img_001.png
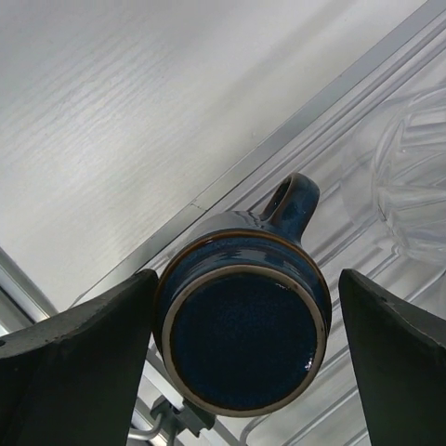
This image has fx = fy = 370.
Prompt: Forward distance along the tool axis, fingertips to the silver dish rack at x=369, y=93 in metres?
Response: 0.126 m or so.

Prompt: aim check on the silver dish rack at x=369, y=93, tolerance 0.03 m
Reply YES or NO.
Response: NO

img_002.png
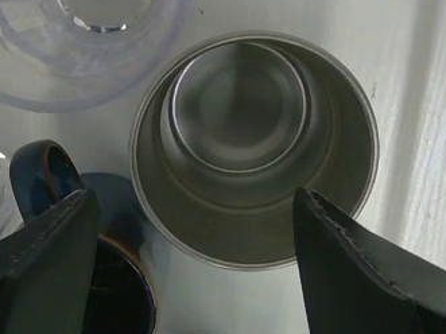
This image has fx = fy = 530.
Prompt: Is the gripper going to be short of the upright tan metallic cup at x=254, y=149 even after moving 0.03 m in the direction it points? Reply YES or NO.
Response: YES

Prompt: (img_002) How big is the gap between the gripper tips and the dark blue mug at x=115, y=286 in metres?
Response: Approximately 0.062 m.

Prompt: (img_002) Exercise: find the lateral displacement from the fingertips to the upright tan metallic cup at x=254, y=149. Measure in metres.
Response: That's 0.028 m right.

